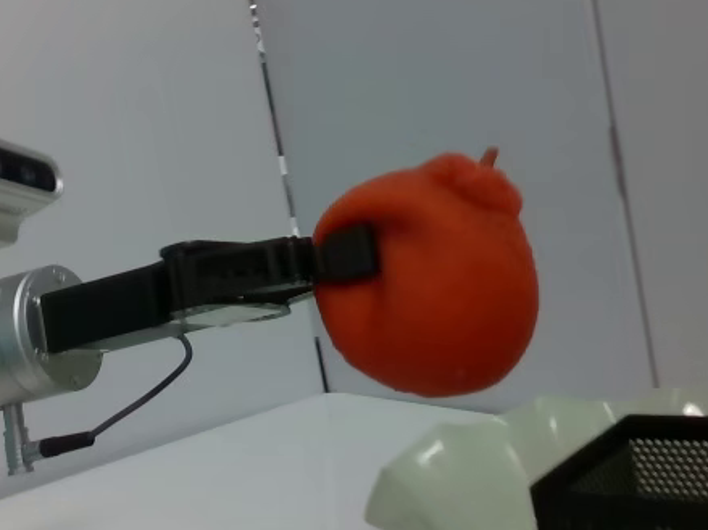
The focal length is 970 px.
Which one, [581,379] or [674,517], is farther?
[581,379]

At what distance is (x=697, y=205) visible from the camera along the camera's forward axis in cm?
61.1

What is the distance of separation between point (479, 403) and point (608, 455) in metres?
0.480

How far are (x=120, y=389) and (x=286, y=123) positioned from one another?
30.0cm

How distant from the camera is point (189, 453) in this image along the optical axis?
85.4cm

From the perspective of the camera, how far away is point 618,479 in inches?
13.40

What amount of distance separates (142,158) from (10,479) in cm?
30.9

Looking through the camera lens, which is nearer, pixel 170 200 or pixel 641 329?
pixel 641 329

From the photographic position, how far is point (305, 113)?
0.921 m

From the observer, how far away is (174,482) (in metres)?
0.771

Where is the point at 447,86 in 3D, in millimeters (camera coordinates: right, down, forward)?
(72, -139, 762)

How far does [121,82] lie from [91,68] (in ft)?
0.099

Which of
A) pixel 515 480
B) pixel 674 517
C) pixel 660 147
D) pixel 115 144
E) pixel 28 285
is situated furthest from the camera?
pixel 115 144

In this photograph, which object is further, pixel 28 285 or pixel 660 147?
pixel 660 147

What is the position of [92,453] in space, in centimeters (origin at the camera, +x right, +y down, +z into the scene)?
(-23.6, 17.1, 87.7)

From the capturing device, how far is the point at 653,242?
642 millimetres

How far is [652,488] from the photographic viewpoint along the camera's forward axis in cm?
35.1

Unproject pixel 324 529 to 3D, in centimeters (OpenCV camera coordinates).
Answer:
(-1.8, 16.4, 60.9)

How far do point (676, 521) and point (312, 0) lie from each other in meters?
0.689

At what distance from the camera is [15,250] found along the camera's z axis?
2.759 ft

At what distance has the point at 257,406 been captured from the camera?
958 mm

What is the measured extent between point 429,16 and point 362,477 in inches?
13.92

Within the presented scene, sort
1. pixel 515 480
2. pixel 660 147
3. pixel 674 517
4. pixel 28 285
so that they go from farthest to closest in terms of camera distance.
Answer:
pixel 660 147 → pixel 515 480 → pixel 28 285 → pixel 674 517
